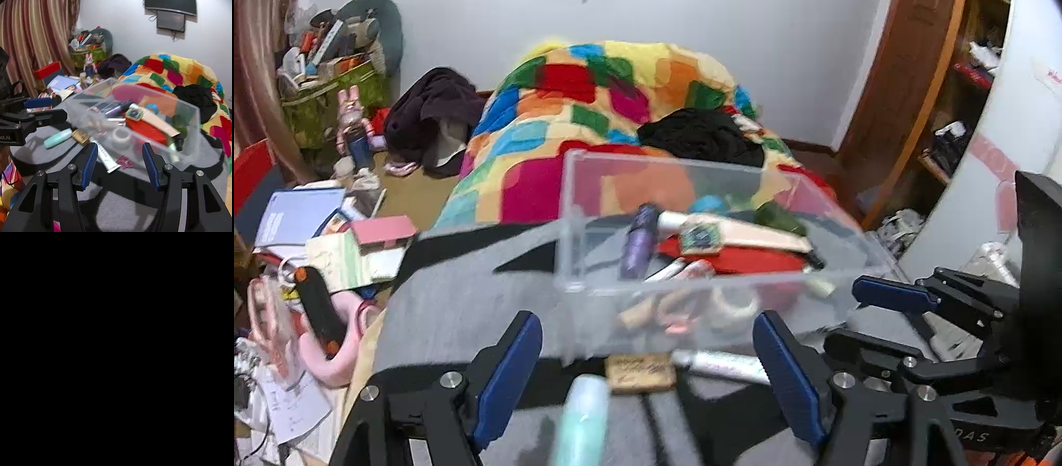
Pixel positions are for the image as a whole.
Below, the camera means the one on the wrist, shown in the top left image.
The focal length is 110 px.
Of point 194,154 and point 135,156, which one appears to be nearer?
point 194,154

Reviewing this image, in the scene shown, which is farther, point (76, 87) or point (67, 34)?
point (67, 34)

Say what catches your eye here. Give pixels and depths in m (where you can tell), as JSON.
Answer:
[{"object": "tan box", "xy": [79, 136], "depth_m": 0.223}, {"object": "green bottle", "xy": [179, 123], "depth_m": 0.218}, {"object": "tape roll", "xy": [121, 136], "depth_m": 0.165}, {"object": "mint bottle", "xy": [57, 138], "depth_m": 0.213}, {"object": "white tube", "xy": [105, 157], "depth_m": 0.185}, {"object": "clear plastic bin", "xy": [192, 128]}]

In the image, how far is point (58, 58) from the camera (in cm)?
147.9

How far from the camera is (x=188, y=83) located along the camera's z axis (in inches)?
26.38

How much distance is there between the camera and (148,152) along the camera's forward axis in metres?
0.10

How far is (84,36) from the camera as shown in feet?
5.03

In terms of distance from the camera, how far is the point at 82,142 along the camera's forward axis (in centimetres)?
21.2

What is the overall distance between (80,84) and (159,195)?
914 mm

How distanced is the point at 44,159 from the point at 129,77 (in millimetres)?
672

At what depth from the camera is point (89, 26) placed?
1538mm

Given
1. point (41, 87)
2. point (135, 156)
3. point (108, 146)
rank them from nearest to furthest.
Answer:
point (135, 156), point (108, 146), point (41, 87)

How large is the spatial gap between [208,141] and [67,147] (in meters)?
0.33

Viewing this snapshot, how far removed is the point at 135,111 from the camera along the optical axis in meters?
0.25

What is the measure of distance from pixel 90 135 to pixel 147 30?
1.73m

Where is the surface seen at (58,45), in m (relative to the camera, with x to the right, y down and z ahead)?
(-0.932, -1.147, 1.336)

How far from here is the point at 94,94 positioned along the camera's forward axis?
0.28 meters

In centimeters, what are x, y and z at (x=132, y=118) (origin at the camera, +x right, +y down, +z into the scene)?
(3.6, 0.5, 24.7)
